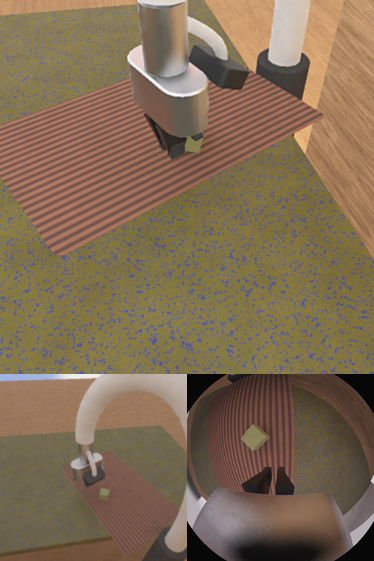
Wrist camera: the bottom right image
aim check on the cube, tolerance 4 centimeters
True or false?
False.
